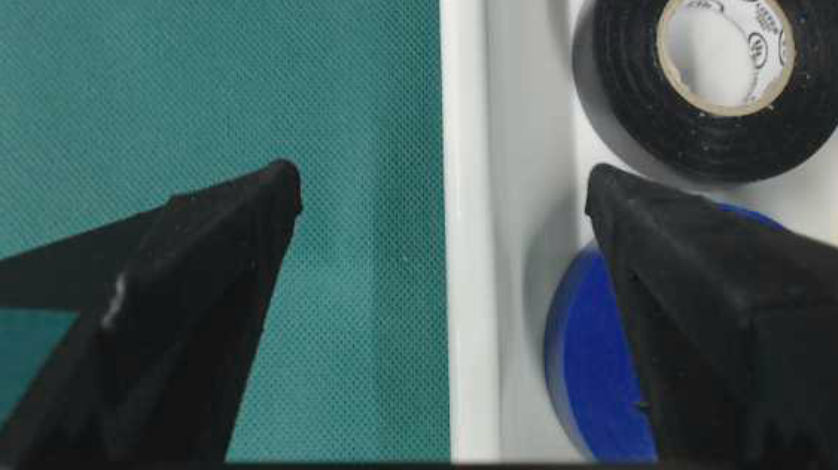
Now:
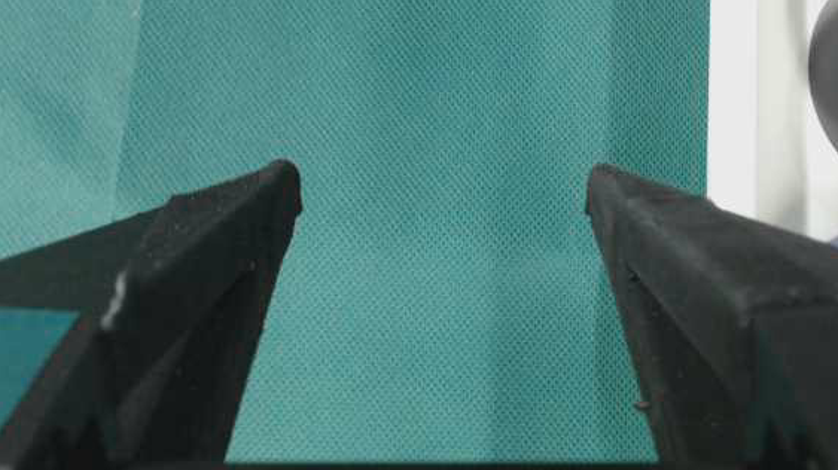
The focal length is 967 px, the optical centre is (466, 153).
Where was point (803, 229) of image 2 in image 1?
[575, 222]
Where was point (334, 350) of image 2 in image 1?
hidden
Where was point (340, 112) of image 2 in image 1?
[95, 142]
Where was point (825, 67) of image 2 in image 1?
[585, 58]
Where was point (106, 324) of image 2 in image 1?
on the gripper
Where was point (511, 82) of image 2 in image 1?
[272, 98]
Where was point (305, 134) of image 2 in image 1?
[60, 168]
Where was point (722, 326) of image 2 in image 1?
on the gripper
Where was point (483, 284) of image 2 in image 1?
hidden
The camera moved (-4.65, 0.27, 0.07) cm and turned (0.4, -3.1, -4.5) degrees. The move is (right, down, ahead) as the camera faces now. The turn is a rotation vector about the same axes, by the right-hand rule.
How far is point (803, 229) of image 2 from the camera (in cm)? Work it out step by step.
Match in image 1: (575, 222)
Lens distortion: small
With the camera's turn undone = (575, 222) rotated by (-0.4, 3.1, 4.5) degrees = (622, 240)
Disparity in x = 622 − 803 = -181 px
Pixels from centre = 622 − 466 = 156 px
Depth = (focal length × move right − pixels from centre × move ahead) / disparity = (967 × (-4.65) − 156 × 0.07) / (-181) = (-4496.55 − 10.92) / (-181) = -4507.47 / (-181) = 24.9 cm
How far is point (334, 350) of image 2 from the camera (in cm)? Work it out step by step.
Match in image 1: hidden, so can't triangulate
Estimated depth ≈ 23.4 cm
